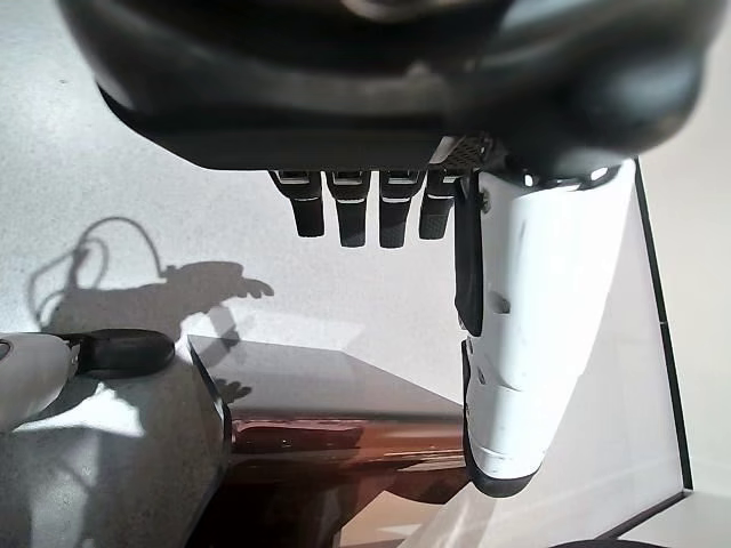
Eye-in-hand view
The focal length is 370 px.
checking depth order, the point at <200, 311> or the point at <696, 317> nearer the camera?
Answer:
the point at <200, 311>
For this photo, is the point at <348, 457> or the point at <190, 220> closer to the camera?
Answer:
the point at <348, 457>
Measure the point at <348, 457> to the point at <224, 401>, straight line. Measure in centimeters.
Answer:
10.1 cm
Looking at this photo, what's the depth of the point at <224, 401> in centimeters?
Answer:
27.2 cm
